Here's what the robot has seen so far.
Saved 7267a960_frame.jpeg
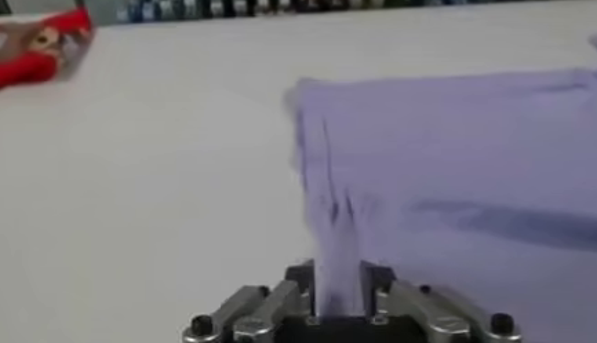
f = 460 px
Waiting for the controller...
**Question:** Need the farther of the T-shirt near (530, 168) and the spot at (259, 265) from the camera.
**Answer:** the T-shirt near (530, 168)

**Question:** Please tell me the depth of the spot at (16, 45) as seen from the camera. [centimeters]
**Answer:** approximately 57.4 centimeters

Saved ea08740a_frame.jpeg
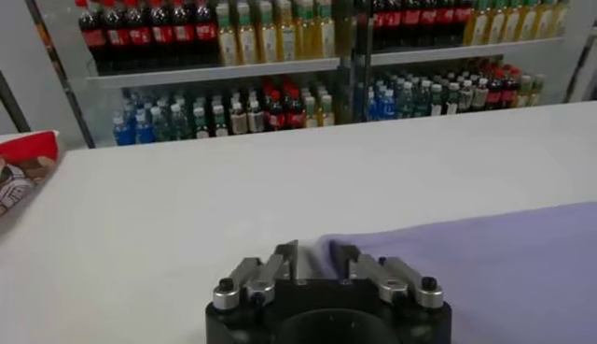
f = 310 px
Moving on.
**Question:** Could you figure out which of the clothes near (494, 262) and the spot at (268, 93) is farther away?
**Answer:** the spot at (268, 93)

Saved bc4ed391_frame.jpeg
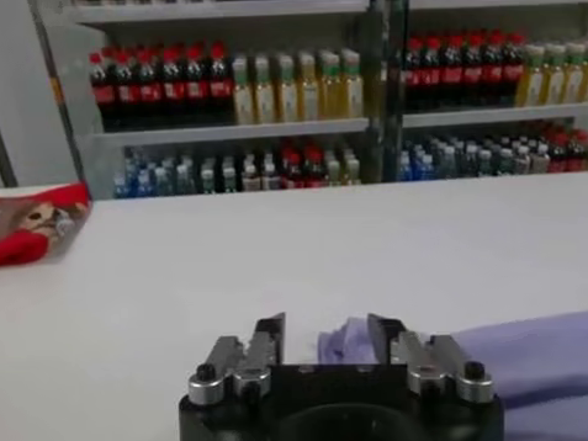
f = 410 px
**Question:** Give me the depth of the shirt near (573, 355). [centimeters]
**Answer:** approximately 29.8 centimeters

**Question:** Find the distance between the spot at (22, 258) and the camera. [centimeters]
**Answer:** approximately 45.7 centimeters

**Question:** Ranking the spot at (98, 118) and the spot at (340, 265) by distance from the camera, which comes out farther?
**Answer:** the spot at (98, 118)

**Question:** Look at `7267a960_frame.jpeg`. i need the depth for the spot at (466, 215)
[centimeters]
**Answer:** approximately 33.0 centimeters

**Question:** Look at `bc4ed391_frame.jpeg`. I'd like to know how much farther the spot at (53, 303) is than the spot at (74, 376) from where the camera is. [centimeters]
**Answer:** approximately 8.5 centimeters

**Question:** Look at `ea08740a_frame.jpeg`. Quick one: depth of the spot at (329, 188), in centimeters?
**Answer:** approximately 32.4 centimeters

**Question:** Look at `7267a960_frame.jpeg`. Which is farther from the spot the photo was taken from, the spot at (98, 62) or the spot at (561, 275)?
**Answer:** the spot at (98, 62)

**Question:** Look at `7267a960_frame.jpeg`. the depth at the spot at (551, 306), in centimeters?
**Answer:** approximately 27.0 centimeters

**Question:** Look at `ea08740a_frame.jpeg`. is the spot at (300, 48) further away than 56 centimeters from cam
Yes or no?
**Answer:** yes

